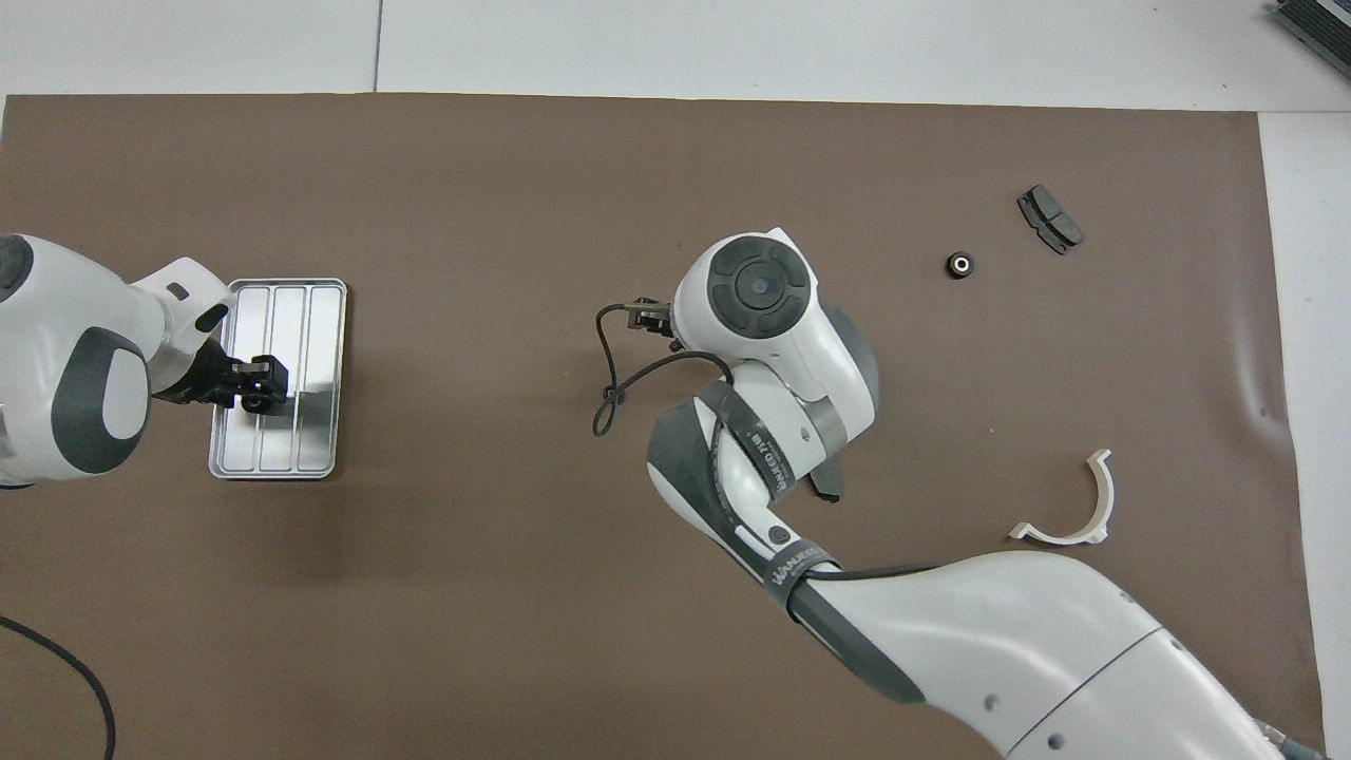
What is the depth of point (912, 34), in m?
0.954
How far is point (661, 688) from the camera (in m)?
0.830
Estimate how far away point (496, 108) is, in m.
0.926
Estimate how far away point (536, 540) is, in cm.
85.2
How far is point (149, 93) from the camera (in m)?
0.932
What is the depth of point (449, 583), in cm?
84.8
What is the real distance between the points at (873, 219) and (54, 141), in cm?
104.9
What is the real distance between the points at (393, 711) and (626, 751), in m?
0.269
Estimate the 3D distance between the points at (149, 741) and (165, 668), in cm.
8.3
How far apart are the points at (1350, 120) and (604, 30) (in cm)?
97.2
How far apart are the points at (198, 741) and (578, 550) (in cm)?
46.9
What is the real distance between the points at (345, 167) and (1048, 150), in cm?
89.7
